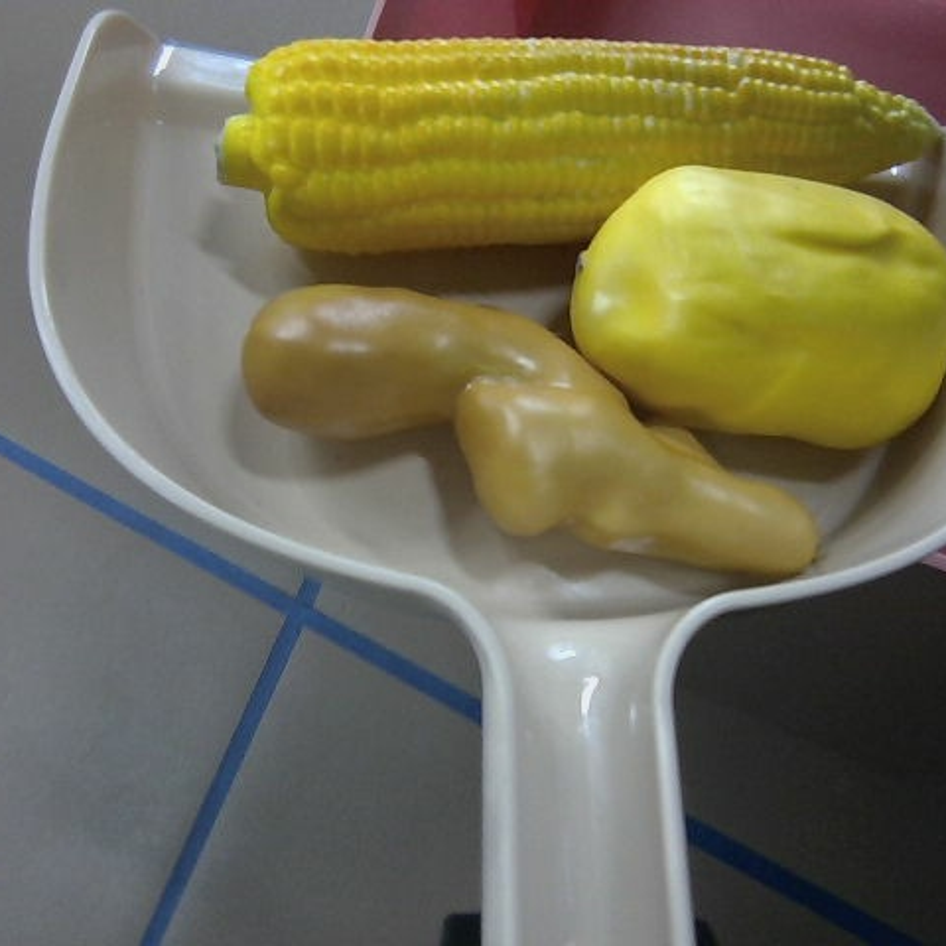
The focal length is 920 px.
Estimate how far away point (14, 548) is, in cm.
53.5
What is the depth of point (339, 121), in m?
0.206
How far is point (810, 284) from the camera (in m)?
0.198
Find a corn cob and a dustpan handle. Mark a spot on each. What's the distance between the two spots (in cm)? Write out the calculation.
Corn cob: at (574, 136), depth ≈ 21.7 cm
Dustpan handle: at (582, 787), depth ≈ 15.0 cm
Difference in the image plane ≈ 13.1 cm
Depth difference = 21.7 - 15.0 = 6.7 cm
Distance = √(difference in the image plane² + depth difference²) = √(13.1² + 6.7²) = 14.7 cm
